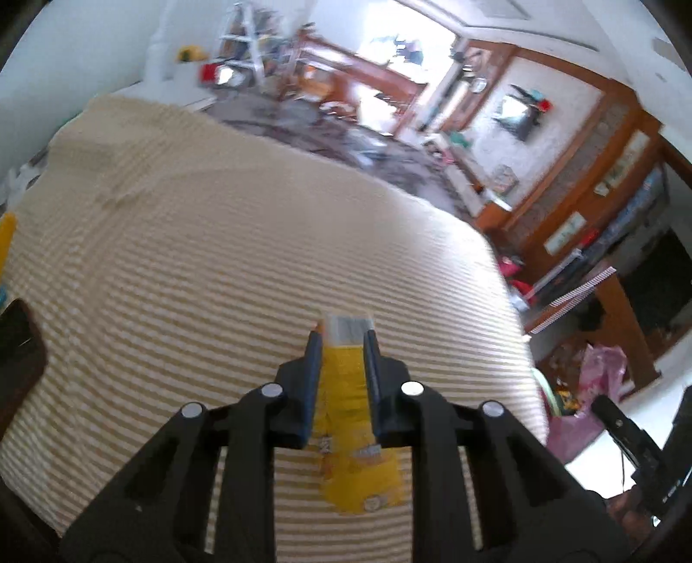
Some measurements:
The striped cream bed cover at <216, 260> vs the yellow snack wrapper at <361, 477>: is the first one nearer the camera?
[a] Yes [b] No

[b] No

Estimate depth: the surface at <233, 58>.
[a] 0.762 m [b] 0.544 m [c] 1.067 m

[a] 0.762 m

Please give distance of the surface at <290, 462> from the yellow snack wrapper at <361, 477>.
[a] 0.154 m [b] 0.074 m [c] 0.675 m [d] 0.322 m

[b] 0.074 m

Does the surface at <290, 462> lie farther from the camera than the surface at <437, 321>?
[a] No [b] Yes

[a] No

